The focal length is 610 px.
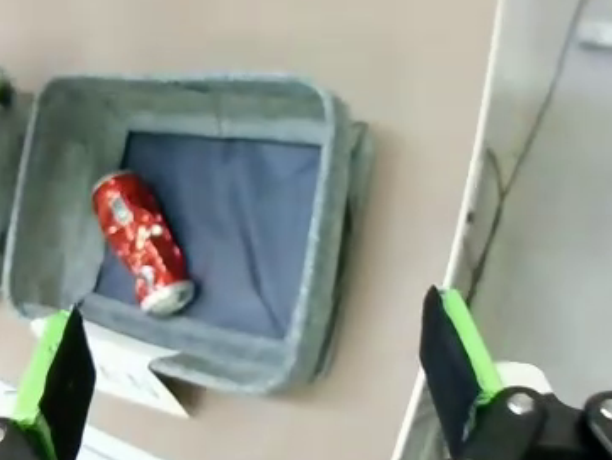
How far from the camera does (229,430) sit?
47.8 centimetres

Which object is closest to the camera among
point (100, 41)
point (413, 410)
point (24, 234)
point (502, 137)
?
point (413, 410)

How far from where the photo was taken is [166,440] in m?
0.497

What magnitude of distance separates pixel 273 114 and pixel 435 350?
0.378 metres

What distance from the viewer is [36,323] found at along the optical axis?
502mm

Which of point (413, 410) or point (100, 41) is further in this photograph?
point (100, 41)

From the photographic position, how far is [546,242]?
111.9cm

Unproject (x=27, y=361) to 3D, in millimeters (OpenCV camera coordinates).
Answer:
(-281, 140, 576)

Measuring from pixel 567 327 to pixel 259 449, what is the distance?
80.2cm

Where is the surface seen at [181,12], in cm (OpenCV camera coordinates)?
(-12.4, -22.0, 58.7)

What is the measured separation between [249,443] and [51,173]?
0.302m

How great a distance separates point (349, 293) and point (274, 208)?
97 mm

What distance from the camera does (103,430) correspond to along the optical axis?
53.0cm

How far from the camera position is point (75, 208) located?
1.850ft

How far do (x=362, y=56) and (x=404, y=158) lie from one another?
0.101 metres

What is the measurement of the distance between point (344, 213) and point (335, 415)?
154mm

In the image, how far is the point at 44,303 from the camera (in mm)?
536

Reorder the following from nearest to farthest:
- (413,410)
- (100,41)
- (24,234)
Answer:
1. (413,410)
2. (24,234)
3. (100,41)

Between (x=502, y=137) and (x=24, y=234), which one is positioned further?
(x=502, y=137)

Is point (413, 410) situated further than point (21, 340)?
No

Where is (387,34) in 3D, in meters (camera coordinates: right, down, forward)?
(0.072, -0.164, 0.502)

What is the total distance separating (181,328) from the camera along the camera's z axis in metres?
0.515

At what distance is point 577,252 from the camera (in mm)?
1096
